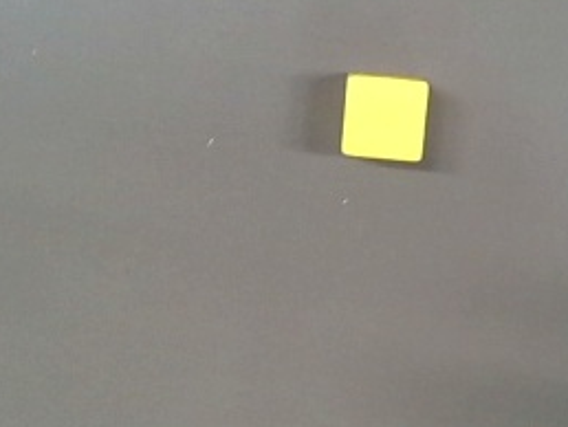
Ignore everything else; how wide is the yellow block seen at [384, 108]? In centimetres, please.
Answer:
5 cm
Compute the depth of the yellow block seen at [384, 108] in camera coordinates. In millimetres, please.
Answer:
521 mm
